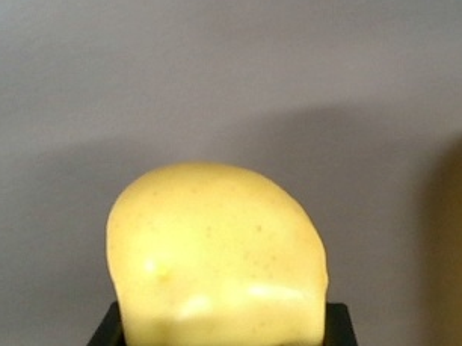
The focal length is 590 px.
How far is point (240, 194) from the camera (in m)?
0.133
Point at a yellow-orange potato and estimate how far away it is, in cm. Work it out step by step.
Pixel: (218, 290)
Opposite edges: (118, 328), (323, 328)
Span in pixels = 323 − 118 = 205 px
Real span ≈ 4.6 cm
Depth = focal length × real span ÷ span in pixels = 590 × 4.6 ÷ 205 = 13.2 cm
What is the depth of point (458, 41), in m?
0.192
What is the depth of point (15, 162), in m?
0.195
